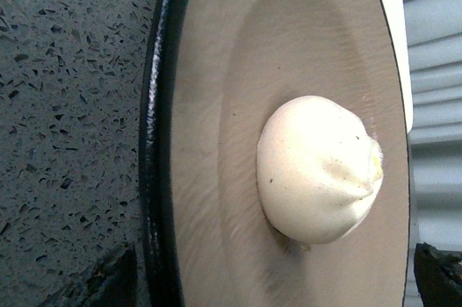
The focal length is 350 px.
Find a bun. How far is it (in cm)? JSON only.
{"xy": [319, 167], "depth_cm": 11.2}
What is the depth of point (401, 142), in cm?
22.4
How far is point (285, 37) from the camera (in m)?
0.145
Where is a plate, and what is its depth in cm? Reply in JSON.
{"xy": [213, 180], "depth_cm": 8.2}
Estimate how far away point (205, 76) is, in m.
0.077
